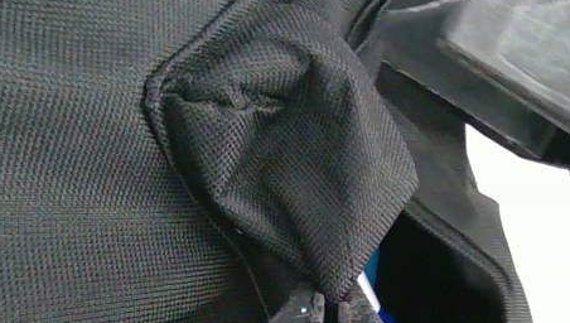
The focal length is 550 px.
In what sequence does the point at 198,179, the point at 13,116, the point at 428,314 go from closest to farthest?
the point at 13,116, the point at 198,179, the point at 428,314

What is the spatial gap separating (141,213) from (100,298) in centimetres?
1.9

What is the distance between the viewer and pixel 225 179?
125mm

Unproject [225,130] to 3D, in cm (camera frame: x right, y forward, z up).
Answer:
(-1.3, 12.5, 0.7)

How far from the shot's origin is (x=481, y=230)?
15.7 centimetres

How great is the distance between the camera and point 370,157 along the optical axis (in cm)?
11.7

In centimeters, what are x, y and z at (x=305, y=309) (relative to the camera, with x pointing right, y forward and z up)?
(0.4, 10.8, -3.0)

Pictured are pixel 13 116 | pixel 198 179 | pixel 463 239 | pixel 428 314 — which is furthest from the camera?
pixel 428 314

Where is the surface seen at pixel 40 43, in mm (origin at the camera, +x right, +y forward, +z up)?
(-45, 108, 21)

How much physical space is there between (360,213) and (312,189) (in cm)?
1.3

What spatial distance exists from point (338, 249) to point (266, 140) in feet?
0.103

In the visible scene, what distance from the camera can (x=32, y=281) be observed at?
10.5cm

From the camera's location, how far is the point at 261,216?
0.125 metres

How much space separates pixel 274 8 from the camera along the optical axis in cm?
14.1

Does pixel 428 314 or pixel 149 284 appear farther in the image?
pixel 428 314

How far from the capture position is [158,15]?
12.5cm

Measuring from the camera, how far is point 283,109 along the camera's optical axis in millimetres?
130

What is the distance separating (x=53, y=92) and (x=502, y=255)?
12.4 cm

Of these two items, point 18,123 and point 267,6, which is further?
point 267,6

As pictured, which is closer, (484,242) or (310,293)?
(310,293)

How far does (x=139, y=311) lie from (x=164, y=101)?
0.149 feet

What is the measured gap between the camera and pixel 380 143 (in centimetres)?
12.0

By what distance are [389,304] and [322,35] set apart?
95mm
